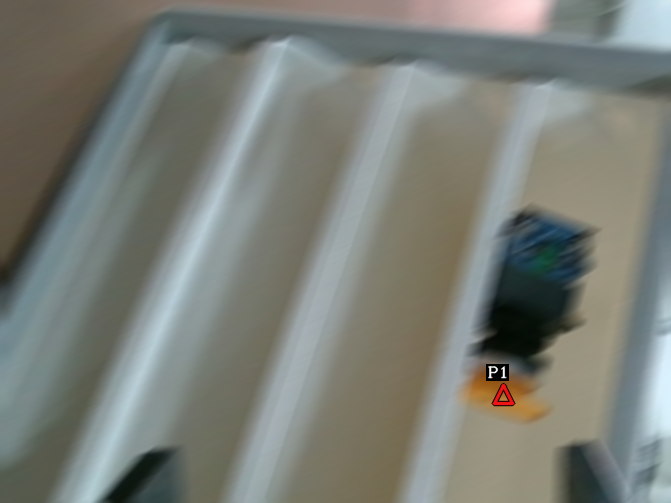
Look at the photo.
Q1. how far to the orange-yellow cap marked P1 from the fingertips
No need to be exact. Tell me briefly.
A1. The gap is 0.09 meters.

